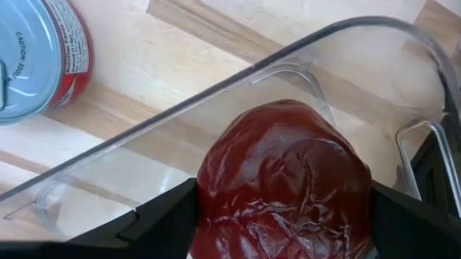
- How far would my fingertips travel in a straight line to get to the tin can at [40, 55]? (in m)
- 0.141 m
